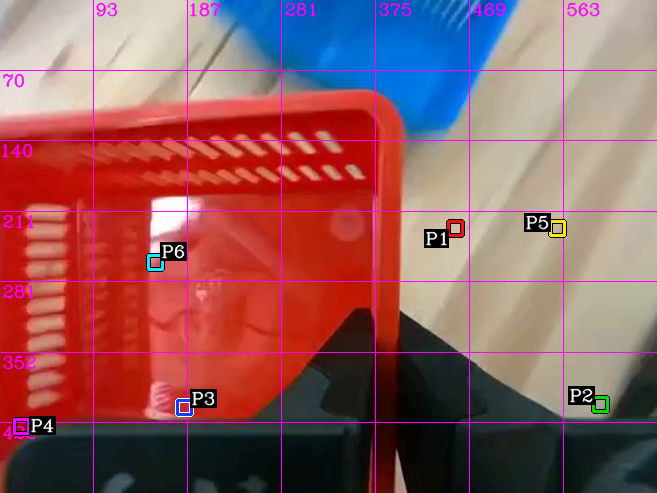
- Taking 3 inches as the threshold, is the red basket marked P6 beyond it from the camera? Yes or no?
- Yes.
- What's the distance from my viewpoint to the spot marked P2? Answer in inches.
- 12.0 inches.
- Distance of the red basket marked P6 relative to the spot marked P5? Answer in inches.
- 10.5 inches.
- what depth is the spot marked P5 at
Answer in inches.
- 12.2 inches.
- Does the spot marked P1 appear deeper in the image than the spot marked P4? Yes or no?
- Yes.
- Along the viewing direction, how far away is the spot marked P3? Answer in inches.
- 7.6 inches.
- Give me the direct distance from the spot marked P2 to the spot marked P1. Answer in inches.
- 6.4 inches.
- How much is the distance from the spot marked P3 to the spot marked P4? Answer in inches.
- 2.5 inches.
